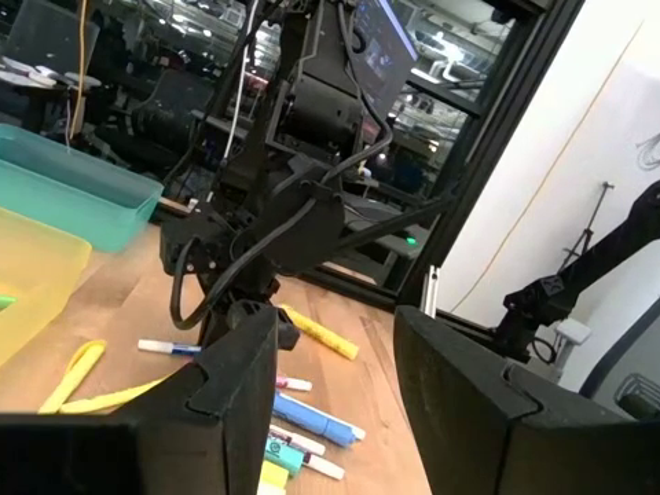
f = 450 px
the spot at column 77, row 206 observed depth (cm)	51.3
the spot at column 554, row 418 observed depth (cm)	5.8
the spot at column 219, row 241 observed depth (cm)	36.1
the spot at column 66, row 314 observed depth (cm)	39.6
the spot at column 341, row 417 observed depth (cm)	44.3
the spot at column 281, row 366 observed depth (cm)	48.2
